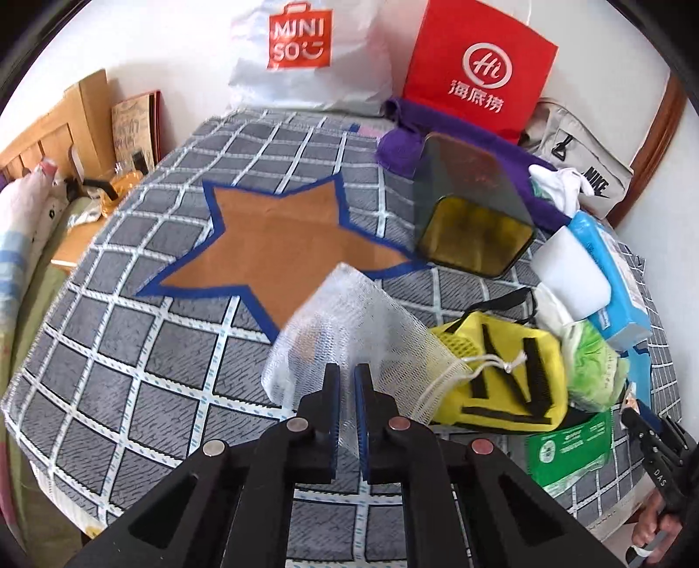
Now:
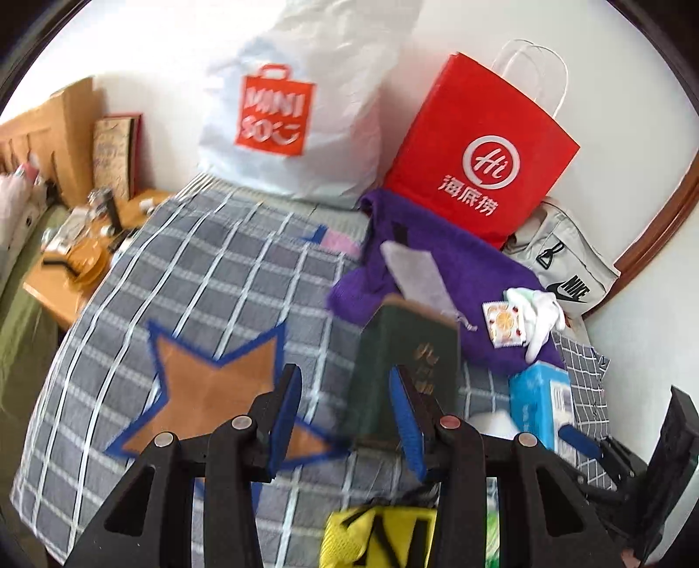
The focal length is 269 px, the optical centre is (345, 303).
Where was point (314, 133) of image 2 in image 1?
[336, 46]
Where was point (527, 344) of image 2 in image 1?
[562, 211]
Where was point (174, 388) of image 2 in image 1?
[230, 222]
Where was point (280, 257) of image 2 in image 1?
[324, 140]
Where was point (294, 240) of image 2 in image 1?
[333, 131]
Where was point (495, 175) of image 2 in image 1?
[493, 75]
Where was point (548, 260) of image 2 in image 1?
[563, 153]
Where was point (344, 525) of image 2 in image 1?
[449, 332]
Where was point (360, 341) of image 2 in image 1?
[413, 186]
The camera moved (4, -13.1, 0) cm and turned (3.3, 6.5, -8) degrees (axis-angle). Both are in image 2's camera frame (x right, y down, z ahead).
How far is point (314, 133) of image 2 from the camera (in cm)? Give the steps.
Same point in image 1: (336, 46)
Lens distortion: too large to triangulate
Estimated depth ≈ 23.4 cm
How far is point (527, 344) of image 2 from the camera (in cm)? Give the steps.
Same point in image 1: (562, 211)
Lens distortion: too large to triangulate
Estimated depth ≈ 32.8 cm
